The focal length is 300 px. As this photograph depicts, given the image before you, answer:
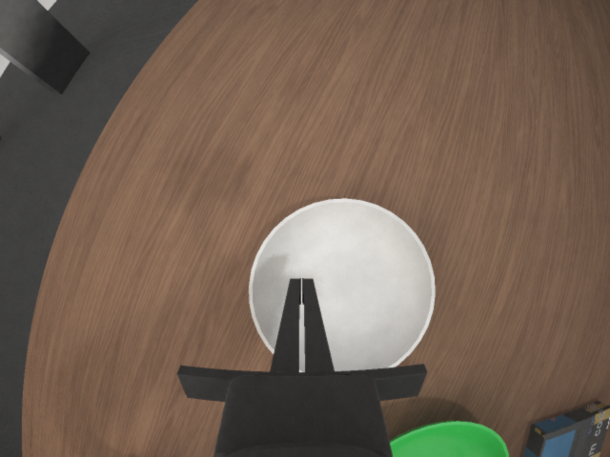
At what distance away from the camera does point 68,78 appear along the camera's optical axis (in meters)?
1.466

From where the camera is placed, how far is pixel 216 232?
0.287 meters

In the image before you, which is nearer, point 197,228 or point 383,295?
point 383,295

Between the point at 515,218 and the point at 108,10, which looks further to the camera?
the point at 108,10

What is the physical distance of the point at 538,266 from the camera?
0.780 feet

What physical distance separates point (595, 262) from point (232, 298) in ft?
1.335

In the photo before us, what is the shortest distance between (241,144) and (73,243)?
26.4 centimetres

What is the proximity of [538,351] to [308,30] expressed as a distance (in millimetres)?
460

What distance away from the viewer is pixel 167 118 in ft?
1.068

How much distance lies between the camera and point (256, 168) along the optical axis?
0.967ft

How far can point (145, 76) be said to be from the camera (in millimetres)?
350

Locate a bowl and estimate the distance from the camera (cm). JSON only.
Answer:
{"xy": [350, 280], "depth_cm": 25.8}

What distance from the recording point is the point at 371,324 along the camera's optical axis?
24.8 centimetres

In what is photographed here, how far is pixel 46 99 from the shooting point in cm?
152.3

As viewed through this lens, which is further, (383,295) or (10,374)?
(10,374)

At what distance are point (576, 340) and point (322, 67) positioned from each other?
0.427m

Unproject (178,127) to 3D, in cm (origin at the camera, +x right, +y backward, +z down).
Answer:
(-15.1, -32.0, -12.1)

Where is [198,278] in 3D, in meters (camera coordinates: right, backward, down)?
(-0.106, -0.281, 0.050)
